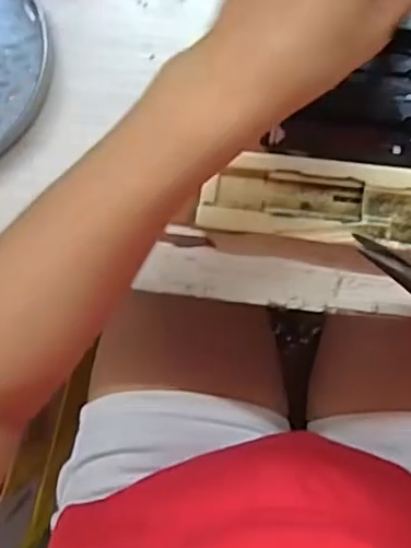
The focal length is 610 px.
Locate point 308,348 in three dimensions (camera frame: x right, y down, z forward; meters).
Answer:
(0.095, 0.064, 0.560)

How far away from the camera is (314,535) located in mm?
339

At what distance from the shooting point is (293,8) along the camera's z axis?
0.699ft

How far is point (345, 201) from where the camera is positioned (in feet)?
1.099

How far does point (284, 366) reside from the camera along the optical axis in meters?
0.558

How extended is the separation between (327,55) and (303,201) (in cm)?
12.3

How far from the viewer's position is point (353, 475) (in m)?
0.413

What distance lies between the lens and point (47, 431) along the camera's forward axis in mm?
699

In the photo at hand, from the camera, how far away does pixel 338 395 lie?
0.519m

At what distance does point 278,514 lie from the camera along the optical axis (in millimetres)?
363

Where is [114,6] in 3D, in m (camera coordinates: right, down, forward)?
(-0.056, -0.166, 0.369)

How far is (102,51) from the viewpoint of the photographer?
1.207ft

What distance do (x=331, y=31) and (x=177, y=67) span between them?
6.3 cm

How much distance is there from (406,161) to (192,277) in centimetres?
13.8

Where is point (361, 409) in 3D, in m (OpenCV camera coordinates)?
(0.129, 0.108, 0.511)
